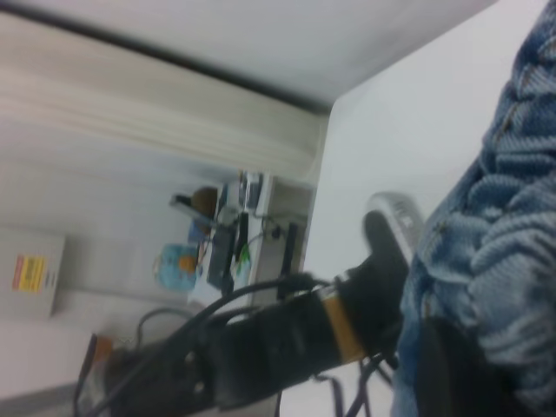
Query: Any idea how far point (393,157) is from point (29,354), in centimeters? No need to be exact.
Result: About 319 cm
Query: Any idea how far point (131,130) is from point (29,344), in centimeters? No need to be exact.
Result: About 278 cm
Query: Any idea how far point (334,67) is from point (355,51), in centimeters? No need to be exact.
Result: About 8 cm
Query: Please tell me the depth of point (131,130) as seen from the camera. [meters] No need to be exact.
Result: About 0.97 m
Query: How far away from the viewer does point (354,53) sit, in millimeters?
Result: About 862 mm
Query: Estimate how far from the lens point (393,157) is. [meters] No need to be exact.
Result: About 0.73 m
